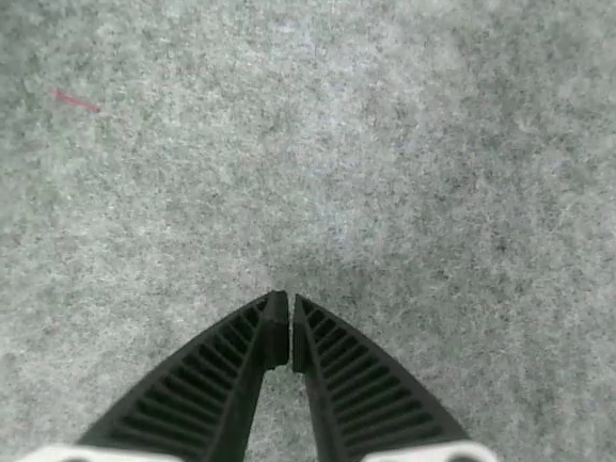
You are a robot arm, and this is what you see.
<question>At what distance from the camera does pixel (29, 345) appear?</question>
<answer>It's about 156 millimeters away.</answer>
<question>Which is farther out, pixel (360, 408) or pixel (327, 154)?</question>
<answer>Pixel (327, 154) sits farther back.</answer>
<question>What's the distance from my viewpoint to pixel (535, 301)?</question>
<answer>I'd estimate 165 millimeters.</answer>
<question>distance camera pixel (476, 41)</question>
<answer>It's 170 millimeters away.</answer>
<question>Give me the depth of pixel (5, 348).</question>
<answer>Looks like 156 millimeters.</answer>
